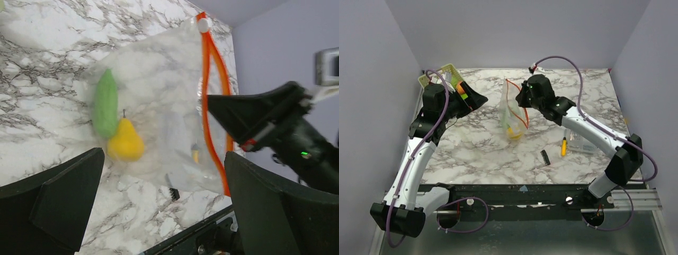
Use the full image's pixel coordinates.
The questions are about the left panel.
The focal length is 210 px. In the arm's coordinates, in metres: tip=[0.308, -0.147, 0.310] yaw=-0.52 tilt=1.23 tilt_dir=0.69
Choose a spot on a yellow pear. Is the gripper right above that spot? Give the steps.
Yellow pear: pixel (125, 143)
Spot straight below the gripper: (47, 166)
Error right in the picture ≈ 0.116 m
Error up in the picture ≈ 0.043 m
Picture right, in the arm's axes = (cos(yaw), sin(yaw)) = (cos(-0.52), sin(-0.52)) = (0.868, -0.497)
Picture up, in the arm's axes = (-sin(yaw), cos(yaw)) = (0.497, 0.868)
Move = error right × picture right + error up × picture up = 0.116 × (0.868, -0.497) + 0.043 × (0.497, 0.868) = (0.122, -0.020) m
New position = tip + move = (0.308, -0.147) + (0.122, -0.020) = (0.430, -0.167) m
Length of the move = √(0.122² + (-0.020)²) = 0.124 m
Lined up (within 0.02 m)? 0.124 ≥ 0.02, so no
